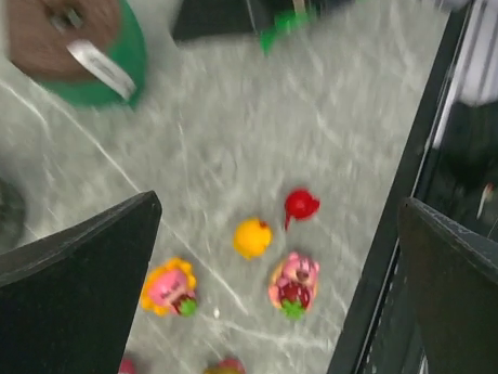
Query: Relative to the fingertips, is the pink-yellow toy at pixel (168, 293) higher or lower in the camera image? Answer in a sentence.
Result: The pink-yellow toy at pixel (168, 293) is lower in the camera image.
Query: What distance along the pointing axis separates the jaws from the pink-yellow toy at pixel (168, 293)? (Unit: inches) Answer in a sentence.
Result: In the gripper's forward direction, the gap from the tips to the pink-yellow toy at pixel (168, 293) measures 2.7 inches.
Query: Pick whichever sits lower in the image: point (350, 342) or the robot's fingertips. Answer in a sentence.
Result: Point (350, 342) is lower in the image.
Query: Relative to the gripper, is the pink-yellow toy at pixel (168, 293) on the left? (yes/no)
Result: yes
